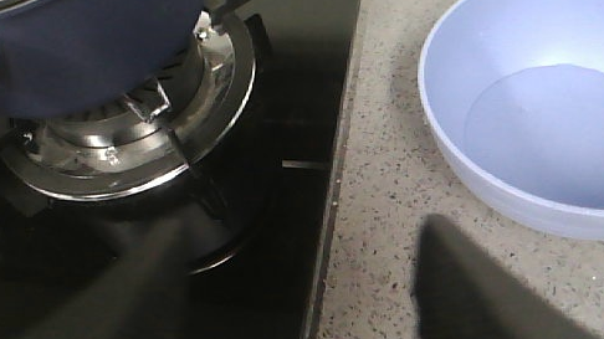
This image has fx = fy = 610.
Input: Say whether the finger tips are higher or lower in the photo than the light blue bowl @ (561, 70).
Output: lower
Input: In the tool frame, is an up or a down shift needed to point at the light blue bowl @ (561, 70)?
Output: down
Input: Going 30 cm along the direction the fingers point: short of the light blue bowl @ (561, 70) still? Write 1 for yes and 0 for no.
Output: 0
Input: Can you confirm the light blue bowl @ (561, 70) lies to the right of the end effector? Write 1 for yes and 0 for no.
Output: 1
